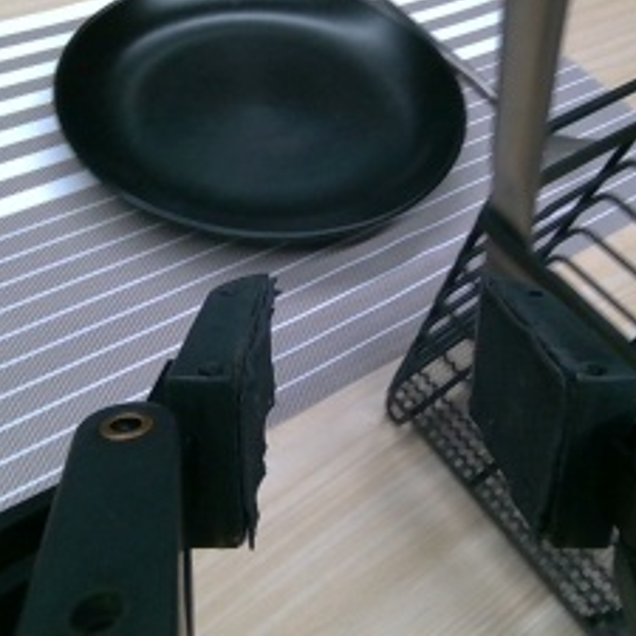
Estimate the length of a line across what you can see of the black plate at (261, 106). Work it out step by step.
Physical size ≈ 20.4 cm
Edges: (57, 106), (462, 106)
Size in pixels = 462 - 57 = 405 px
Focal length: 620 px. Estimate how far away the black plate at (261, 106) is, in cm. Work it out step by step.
Depth = focal length × physical size / size in pixels = 620 × 20.4 / 405 = 31.2 cm
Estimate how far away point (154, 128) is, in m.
0.316
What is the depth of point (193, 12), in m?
0.358
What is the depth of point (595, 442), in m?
0.076
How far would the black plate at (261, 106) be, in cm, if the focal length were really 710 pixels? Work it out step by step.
Depth = focal length × physical size / size in pixels = 710 × 20.4 / 405 = 35.8 cm
